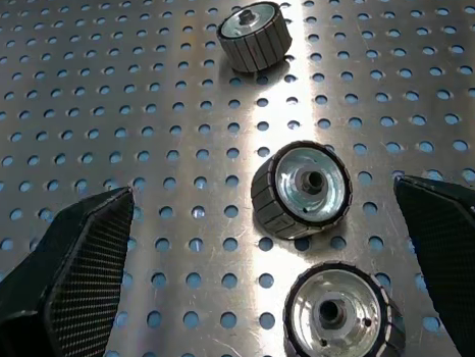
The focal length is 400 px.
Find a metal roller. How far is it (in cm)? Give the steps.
Position in the image: (253, 36)
Edge pixels: (224, 49), (285, 25)
Apparent span = √((285 − 224)² + (49 − 25)²) = 66 px
Physical span ≈ 3.5 cm
Depth = focal length × physical span ÷ apparent span = 400 × 3.5 ÷ 66 = 21.2 cm
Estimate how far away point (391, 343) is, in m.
0.129
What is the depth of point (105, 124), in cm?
21.7
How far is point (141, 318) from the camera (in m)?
0.162
